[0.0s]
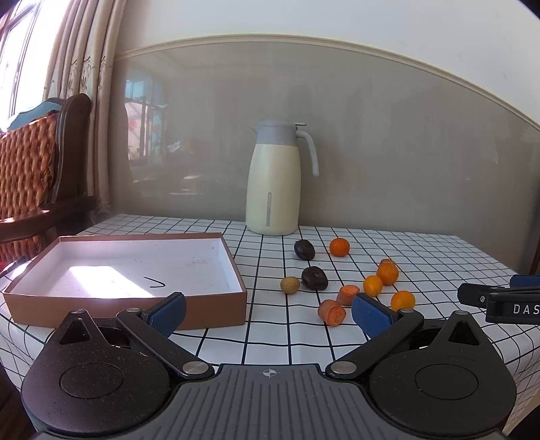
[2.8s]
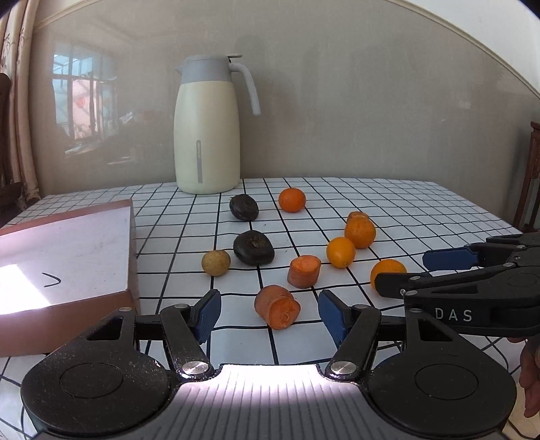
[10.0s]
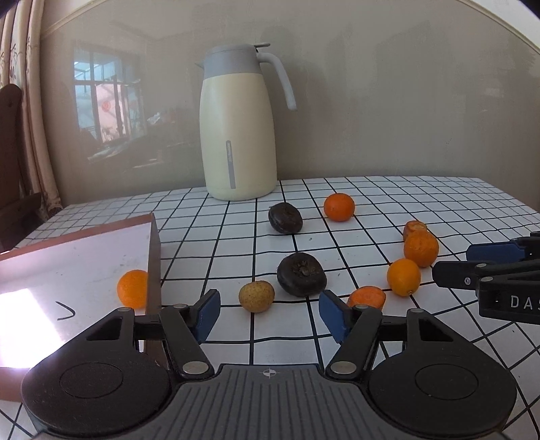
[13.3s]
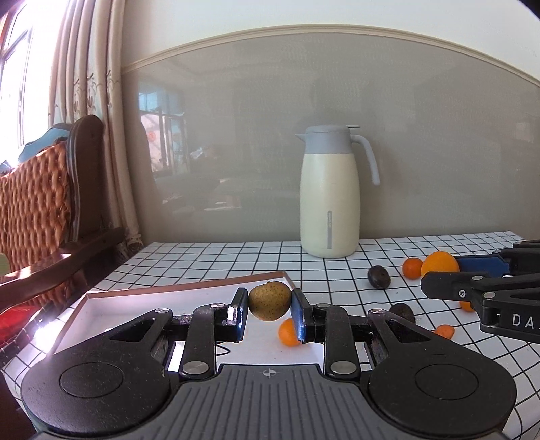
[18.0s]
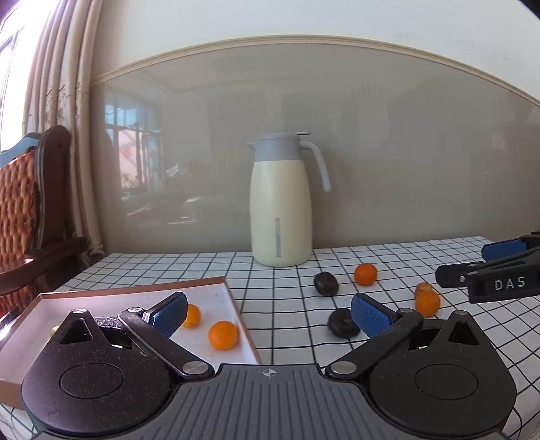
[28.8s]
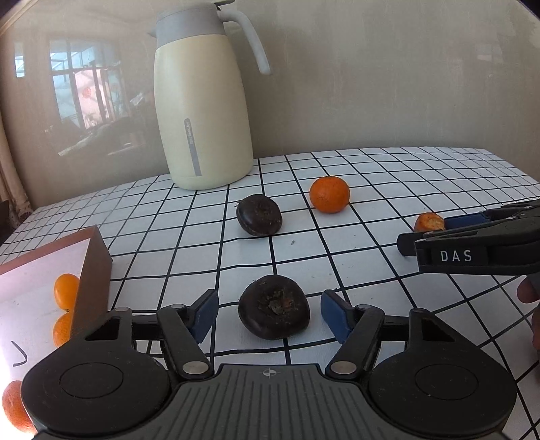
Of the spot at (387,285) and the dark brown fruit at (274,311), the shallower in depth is the dark brown fruit at (274,311).
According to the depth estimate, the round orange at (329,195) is 0.245 m from the camera.
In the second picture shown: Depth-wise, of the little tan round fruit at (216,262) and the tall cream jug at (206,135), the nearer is the little tan round fruit.
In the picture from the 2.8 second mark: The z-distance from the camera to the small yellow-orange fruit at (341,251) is 0.251 m.
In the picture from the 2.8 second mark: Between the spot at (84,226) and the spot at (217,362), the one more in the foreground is the spot at (217,362).
